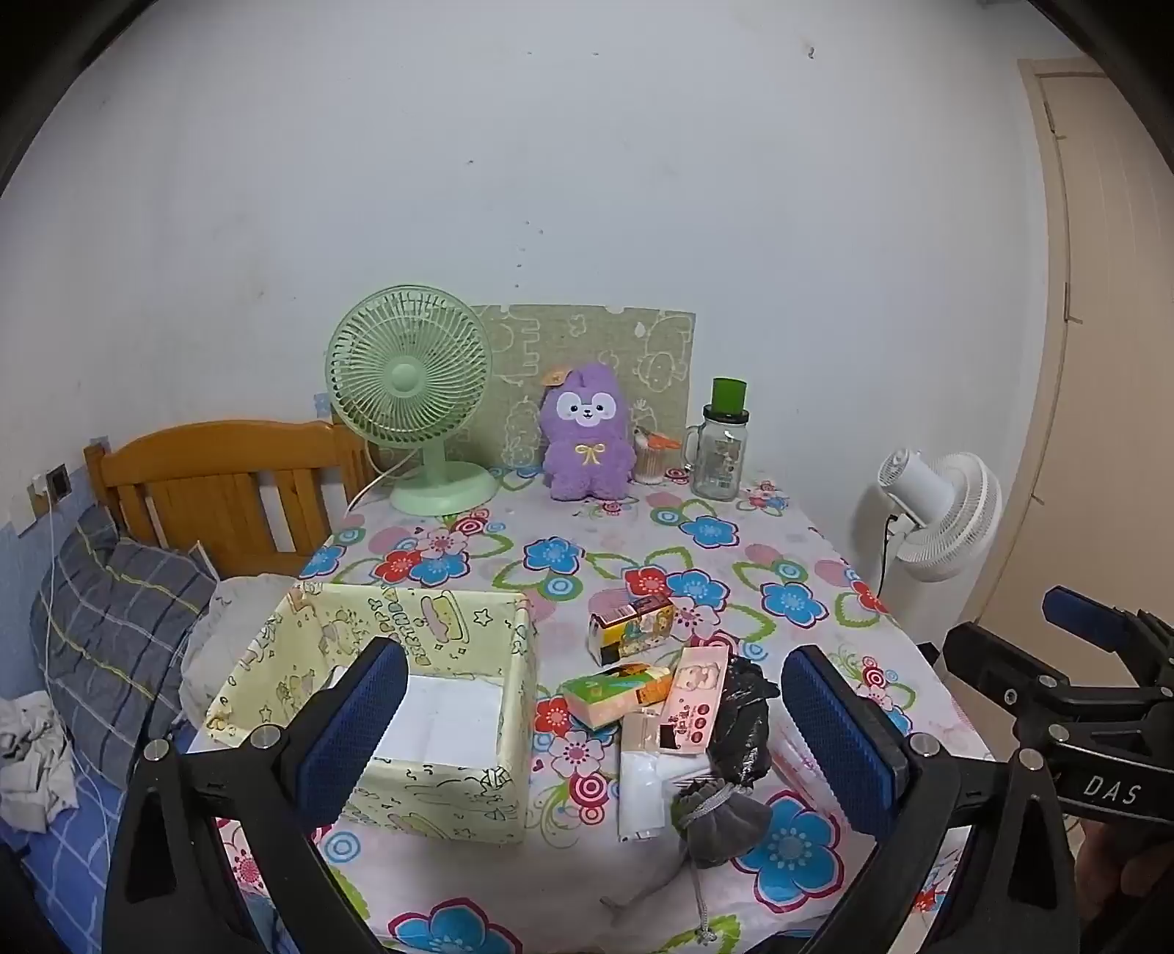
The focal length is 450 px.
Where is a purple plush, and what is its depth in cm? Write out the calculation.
Location: (587, 434)
Edges: (541, 436), (632, 429)
Size in pixels = √((632 - 541)² + (436 - 429)²) = 91 px
True size ≈ 14.3 cm
Distance from the camera = focal length × true size / size in pixels = 450 × 14.3 / 91 = 70.7 cm
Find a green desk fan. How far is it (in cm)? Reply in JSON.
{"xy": [415, 400], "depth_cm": 51.2}
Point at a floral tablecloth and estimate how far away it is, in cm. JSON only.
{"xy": [704, 566], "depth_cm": 53.3}
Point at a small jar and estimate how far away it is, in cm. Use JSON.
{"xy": [650, 459], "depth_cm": 72.8}
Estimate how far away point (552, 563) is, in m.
0.531
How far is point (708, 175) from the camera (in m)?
0.592
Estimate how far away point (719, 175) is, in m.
0.592
